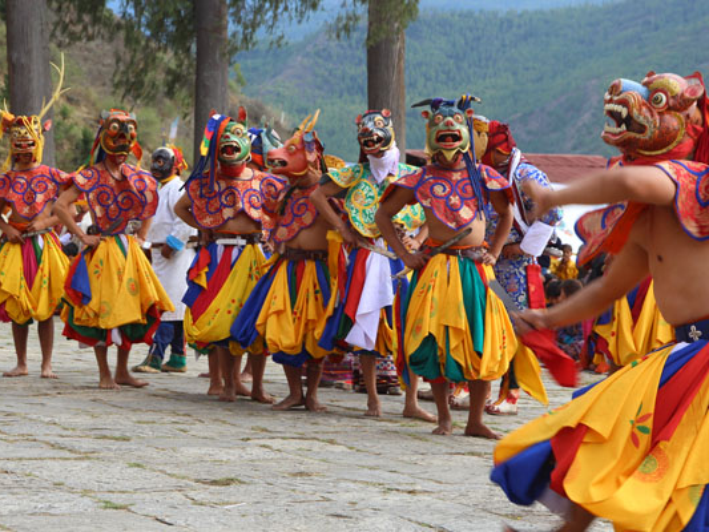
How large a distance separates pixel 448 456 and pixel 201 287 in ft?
9.36

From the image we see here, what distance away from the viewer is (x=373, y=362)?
8.09m

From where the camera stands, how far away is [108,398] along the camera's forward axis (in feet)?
26.4

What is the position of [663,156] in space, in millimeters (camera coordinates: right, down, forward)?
(984, -350, 3890)

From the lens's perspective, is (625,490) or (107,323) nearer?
(625,490)

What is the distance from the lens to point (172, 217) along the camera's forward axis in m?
10.3

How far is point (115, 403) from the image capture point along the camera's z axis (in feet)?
25.4

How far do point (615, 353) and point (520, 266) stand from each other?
0.86 meters

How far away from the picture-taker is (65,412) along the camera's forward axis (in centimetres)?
711

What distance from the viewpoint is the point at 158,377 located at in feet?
33.3

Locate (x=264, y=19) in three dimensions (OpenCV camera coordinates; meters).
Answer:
(-1.29, -3.51, 17.36)

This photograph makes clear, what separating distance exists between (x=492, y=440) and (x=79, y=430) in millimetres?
2272

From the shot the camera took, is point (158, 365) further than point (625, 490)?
Yes

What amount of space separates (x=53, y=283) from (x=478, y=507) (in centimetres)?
516

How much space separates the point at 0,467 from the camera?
5138mm

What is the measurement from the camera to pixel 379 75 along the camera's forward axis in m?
14.9

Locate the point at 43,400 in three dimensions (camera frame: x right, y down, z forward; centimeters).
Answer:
(-196, 85, 769)

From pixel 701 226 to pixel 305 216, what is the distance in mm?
4501

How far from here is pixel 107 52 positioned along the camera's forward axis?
5626 cm

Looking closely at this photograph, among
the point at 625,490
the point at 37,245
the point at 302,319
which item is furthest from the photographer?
the point at 37,245

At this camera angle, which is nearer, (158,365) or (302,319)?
(302,319)

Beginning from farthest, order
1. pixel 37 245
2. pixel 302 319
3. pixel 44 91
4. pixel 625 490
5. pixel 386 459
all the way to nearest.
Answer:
pixel 44 91 > pixel 37 245 > pixel 302 319 > pixel 386 459 > pixel 625 490

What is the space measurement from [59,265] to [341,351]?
8.33ft
